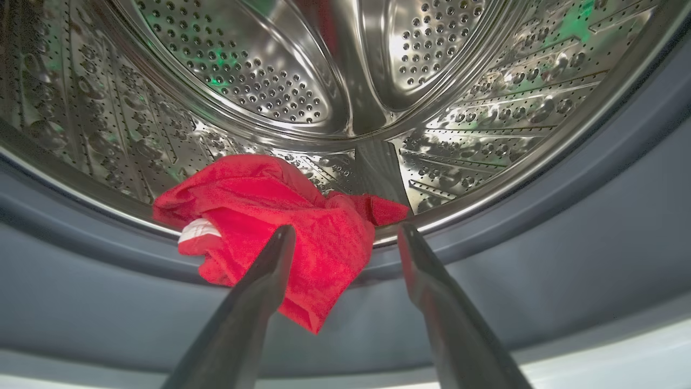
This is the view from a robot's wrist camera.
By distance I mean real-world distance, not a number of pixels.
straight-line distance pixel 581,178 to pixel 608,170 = 1.0 centimeters
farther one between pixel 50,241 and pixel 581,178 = pixel 50,241
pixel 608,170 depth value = 10.6 centimeters
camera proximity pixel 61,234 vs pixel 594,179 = pixel 594,179
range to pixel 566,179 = 12.1 centimeters
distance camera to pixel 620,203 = 9.9 centimeters
